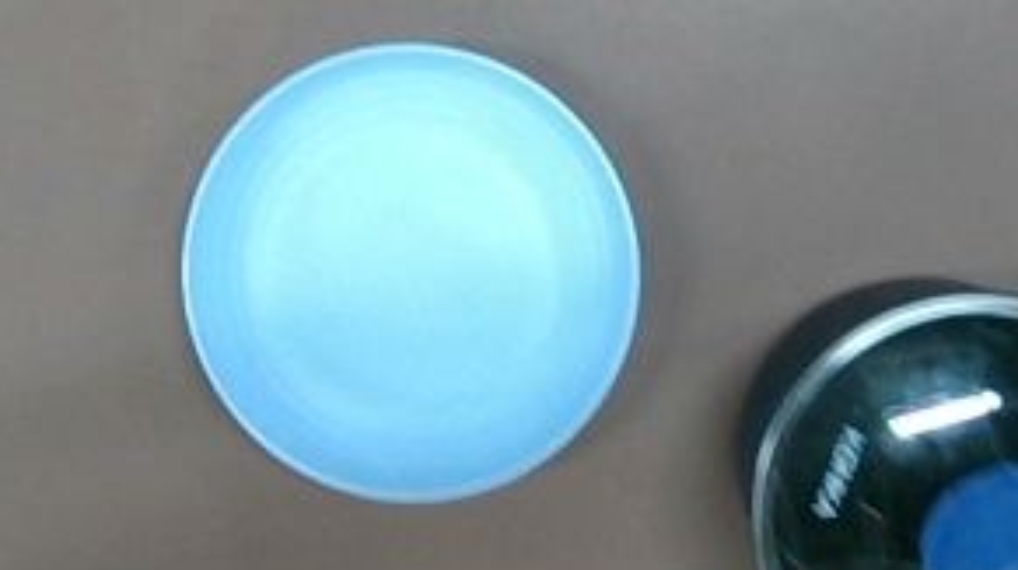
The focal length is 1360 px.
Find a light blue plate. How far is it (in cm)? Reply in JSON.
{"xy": [407, 271], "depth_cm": 60.8}
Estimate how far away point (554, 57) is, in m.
0.599
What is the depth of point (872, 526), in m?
0.541
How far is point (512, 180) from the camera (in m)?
0.602
